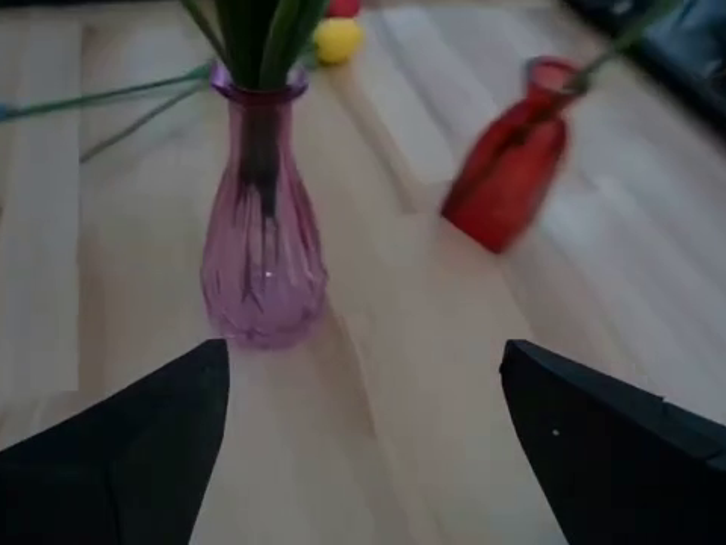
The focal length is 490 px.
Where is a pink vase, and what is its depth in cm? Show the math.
Position in the image: (265, 273)
Opposite edges: (213, 205), (312, 211)
Size in pixels = √((312 − 213)² + (211 − 205)²) = 99 px
Actual size ≈ 4.6 cm
Depth = focal length × actual size ÷ size in pixels = 490 × 4.6 ÷ 99 = 22.8 cm
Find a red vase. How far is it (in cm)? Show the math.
Position in the image: (496, 196)
Opposite edges: (474, 238), (566, 61)
Size in pixels = √((566 − 474)² + (238 − 61)²) = 199 px
Actual size ≈ 11.3 cm
Depth = focal length × actual size ÷ size in pixels = 490 × 11.3 ÷ 199 = 27.8 cm
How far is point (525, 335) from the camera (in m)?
0.284
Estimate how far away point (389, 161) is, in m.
0.366
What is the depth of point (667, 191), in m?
0.374
